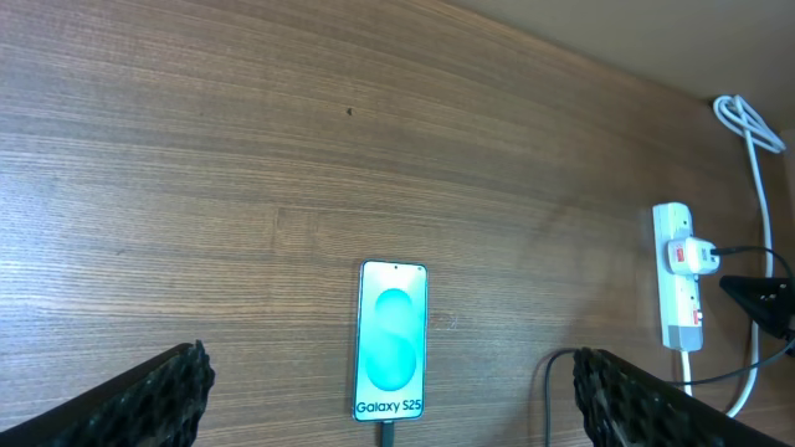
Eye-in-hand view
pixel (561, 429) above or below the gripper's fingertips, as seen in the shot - below
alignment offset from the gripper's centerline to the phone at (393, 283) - 5 millimeters to the left; 150 millimeters down
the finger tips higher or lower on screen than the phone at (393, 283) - lower
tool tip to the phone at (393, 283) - 294 millimeters
